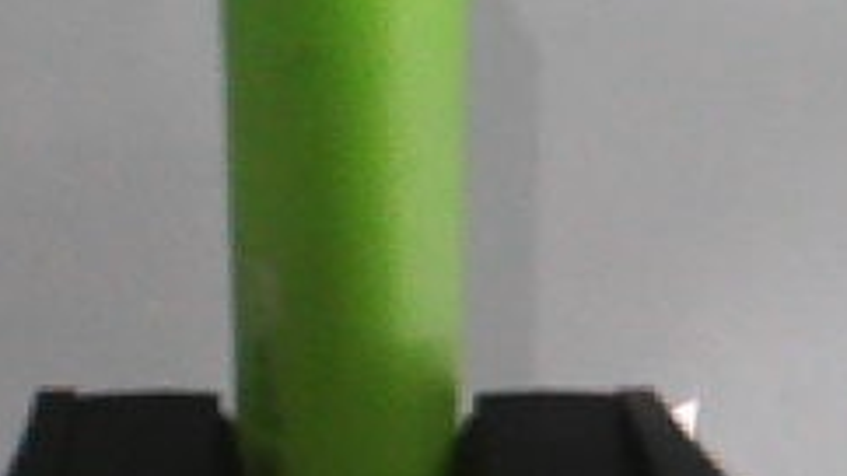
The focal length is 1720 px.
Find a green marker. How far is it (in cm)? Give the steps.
Position in the image: (348, 141)
Edges: (236, 369), (460, 369)
Size in the image = 460 − 236 = 224 px
True size ≈ 1.3 cm
Depth = focal length × true size ÷ size in the image = 1720 × 1.3 ÷ 224 = 10.0 cm
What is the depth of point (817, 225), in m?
0.14
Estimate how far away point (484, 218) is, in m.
0.14
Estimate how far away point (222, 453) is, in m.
0.10
